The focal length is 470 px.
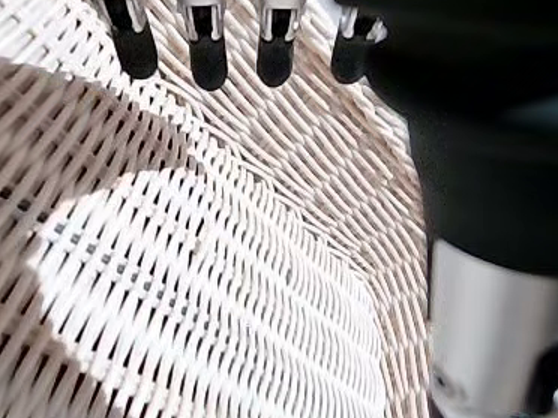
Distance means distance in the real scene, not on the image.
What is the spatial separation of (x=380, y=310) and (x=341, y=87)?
0.137 meters

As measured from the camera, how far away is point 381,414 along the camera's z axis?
0.790 ft

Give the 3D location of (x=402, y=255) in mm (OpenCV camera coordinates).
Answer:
(71, 27, 287)

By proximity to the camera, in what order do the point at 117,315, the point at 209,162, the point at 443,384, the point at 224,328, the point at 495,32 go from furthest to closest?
1. the point at 209,162
2. the point at 224,328
3. the point at 117,315
4. the point at 443,384
5. the point at 495,32

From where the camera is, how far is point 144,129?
172 millimetres

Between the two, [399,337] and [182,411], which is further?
[399,337]

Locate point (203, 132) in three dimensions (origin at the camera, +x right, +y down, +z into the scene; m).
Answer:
(-0.034, -0.034, 0.205)

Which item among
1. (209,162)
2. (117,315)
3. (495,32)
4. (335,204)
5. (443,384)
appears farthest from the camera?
(335,204)

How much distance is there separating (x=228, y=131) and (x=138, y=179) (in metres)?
0.065

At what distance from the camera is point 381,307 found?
0.286m

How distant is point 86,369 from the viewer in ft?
0.388

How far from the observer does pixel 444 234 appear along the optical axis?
2.75 inches

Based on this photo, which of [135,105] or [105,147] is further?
[135,105]

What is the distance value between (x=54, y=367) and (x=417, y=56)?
0.107 m

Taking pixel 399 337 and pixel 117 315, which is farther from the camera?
pixel 399 337

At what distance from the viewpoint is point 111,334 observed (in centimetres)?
13.0

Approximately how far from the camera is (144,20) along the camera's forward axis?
0.122 meters

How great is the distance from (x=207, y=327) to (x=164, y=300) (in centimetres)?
2.1

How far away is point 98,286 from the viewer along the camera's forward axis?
131mm

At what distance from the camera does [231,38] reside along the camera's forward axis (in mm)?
193

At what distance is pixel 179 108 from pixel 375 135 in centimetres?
9.6

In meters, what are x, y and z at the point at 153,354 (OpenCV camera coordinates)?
(-0.038, 0.044, 0.139)

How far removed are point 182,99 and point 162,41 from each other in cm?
2.6
